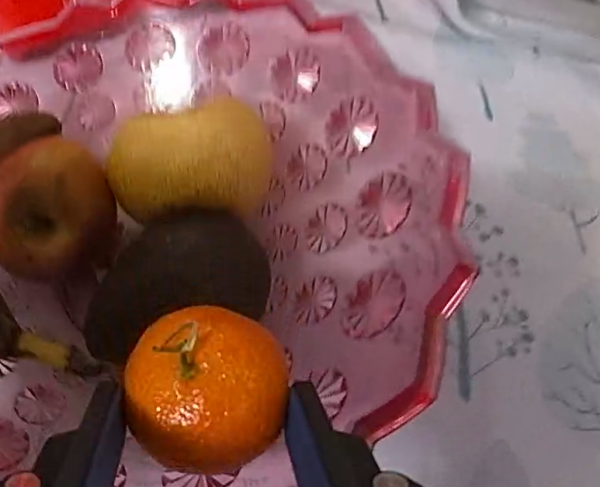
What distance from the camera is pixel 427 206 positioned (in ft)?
0.58

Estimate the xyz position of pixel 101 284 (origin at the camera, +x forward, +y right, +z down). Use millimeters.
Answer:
(175, -78, 16)

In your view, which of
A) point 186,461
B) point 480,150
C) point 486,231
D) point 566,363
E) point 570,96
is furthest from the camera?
point 570,96

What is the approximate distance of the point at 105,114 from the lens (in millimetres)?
245

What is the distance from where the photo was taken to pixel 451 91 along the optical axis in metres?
0.28

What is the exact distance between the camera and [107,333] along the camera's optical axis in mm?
171

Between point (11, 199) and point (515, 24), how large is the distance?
13.37 inches

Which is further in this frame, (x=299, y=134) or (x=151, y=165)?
(x=299, y=134)

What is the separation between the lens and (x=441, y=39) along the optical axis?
1.010ft

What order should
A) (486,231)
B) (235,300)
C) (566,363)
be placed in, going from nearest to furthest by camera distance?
1. (235,300)
2. (566,363)
3. (486,231)

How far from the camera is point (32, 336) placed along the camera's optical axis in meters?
0.18

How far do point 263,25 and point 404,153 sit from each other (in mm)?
103

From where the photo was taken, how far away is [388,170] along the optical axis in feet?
0.65

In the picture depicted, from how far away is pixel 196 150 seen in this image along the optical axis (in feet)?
0.58

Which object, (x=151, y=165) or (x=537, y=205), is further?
(x=537, y=205)

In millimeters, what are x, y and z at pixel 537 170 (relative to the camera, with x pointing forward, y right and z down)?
(258, 145, -44)

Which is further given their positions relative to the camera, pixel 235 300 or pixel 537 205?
pixel 537 205

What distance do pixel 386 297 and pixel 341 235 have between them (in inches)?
1.68

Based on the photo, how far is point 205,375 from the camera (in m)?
0.10

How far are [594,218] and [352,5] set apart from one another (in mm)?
222

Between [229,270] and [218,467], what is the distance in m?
0.08

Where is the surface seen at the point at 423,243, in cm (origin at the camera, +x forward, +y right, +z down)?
(16.9, 4.5, 0.0)

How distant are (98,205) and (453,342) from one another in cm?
17.0
